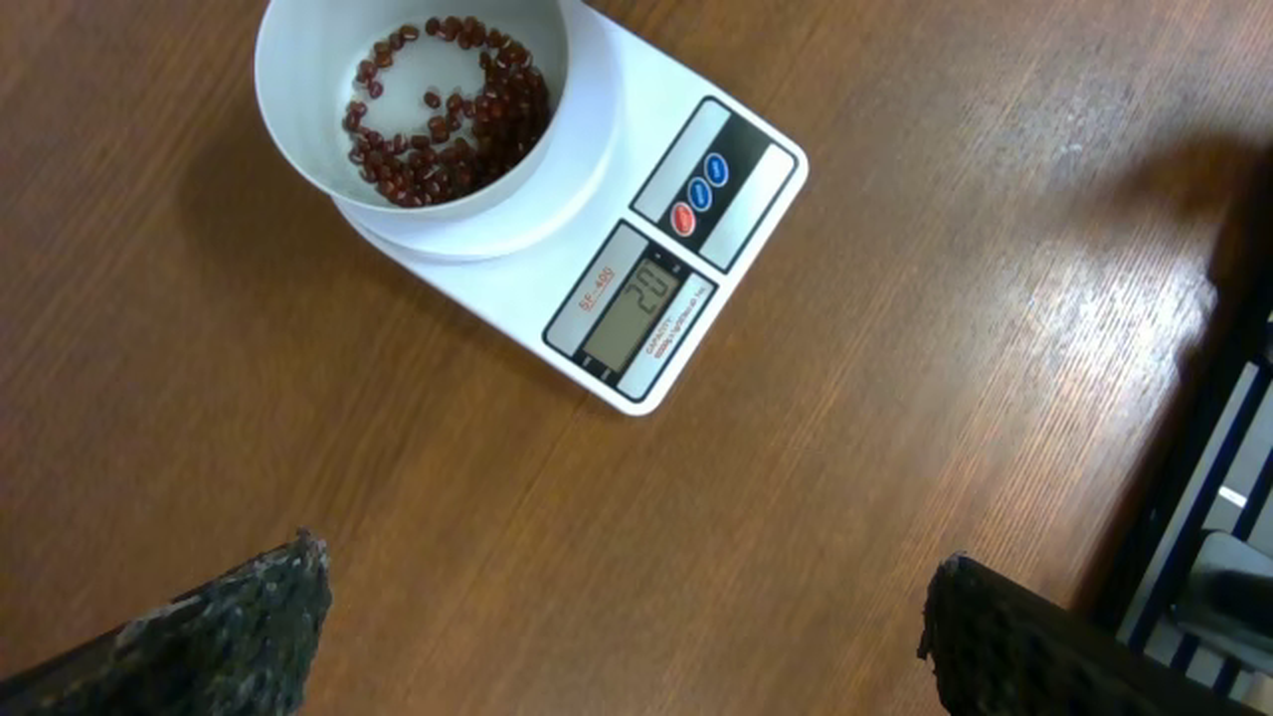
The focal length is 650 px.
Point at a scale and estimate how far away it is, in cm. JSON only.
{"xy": [607, 261], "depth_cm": 29.8}
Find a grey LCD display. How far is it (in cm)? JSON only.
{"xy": [647, 291], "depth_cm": 29.9}
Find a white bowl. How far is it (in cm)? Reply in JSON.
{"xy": [321, 32], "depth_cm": 26.2}
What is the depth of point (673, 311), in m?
0.300
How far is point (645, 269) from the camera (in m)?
0.299
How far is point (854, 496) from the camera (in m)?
0.308
